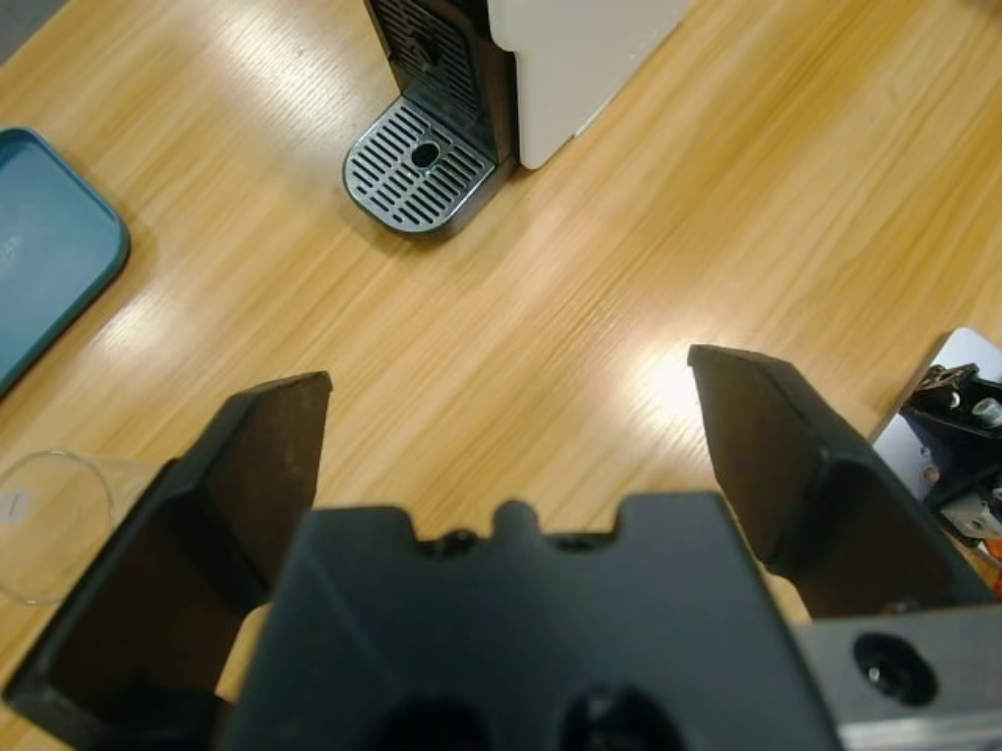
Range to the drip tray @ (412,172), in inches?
11.6 inches

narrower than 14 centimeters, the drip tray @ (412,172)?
yes

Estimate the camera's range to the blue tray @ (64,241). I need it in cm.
31.8 centimeters

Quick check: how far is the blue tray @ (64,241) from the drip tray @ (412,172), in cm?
25.3 centimeters

